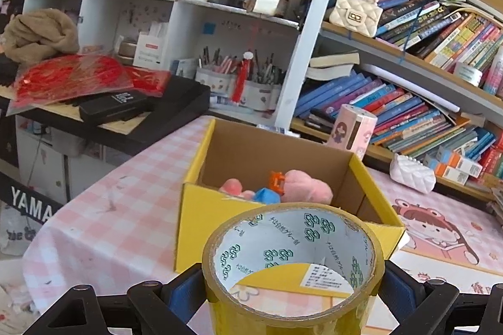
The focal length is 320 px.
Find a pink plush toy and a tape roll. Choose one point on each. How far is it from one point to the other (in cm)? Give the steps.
Pink plush toy: at (301, 187), depth ≈ 40.6 cm
Tape roll: at (240, 324), depth ≈ 10.0 cm
Gap in the image plane ≈ 5.7 cm
Depth gap = 40.6 - 10.0 = 30.6 cm
Total distance = √(gap in the image plane² + depth gap²) = √(5.7² + 30.6²) = 31.1 cm
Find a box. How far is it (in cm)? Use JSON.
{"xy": [446, 156], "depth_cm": 83.0}
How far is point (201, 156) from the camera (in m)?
0.35
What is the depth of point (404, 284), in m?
0.11
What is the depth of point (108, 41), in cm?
97.5
